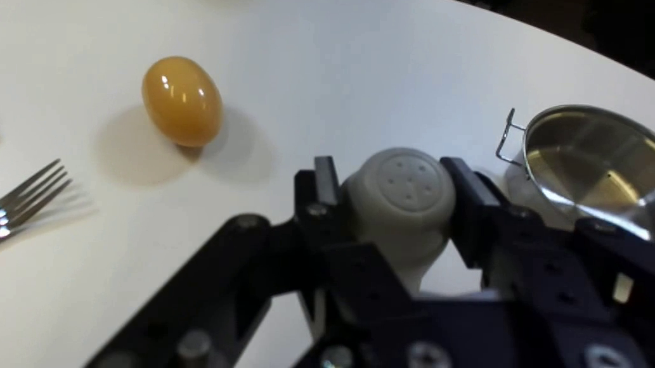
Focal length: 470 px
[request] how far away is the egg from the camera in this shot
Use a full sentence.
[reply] The camera sees the egg at a depth of 10.4 in.
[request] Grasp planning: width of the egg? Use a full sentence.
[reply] The true width of the egg is 2.2 in.
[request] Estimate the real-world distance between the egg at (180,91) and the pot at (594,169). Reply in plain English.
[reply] Straight-line distance, the egg at (180,91) to the pot at (594,169): 10.6 in.
